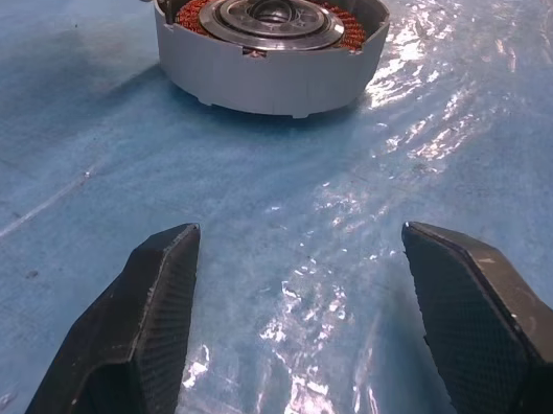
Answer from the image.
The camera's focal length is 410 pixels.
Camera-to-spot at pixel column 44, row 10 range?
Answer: 21.3 centimeters
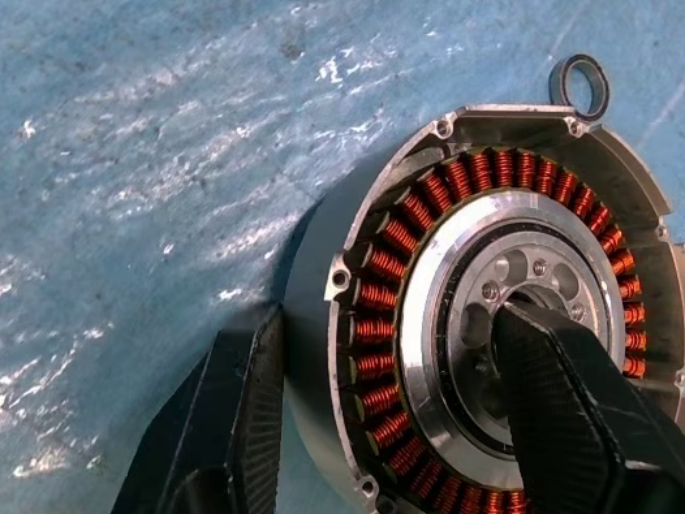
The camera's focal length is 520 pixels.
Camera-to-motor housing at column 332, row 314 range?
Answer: 8.7 centimeters
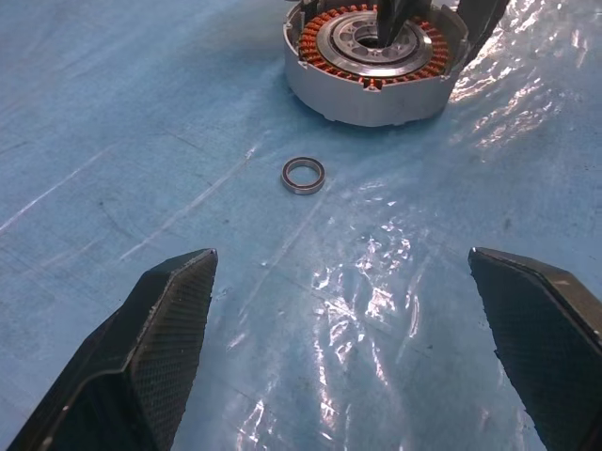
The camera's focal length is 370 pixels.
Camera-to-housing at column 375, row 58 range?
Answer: 18.1 centimeters
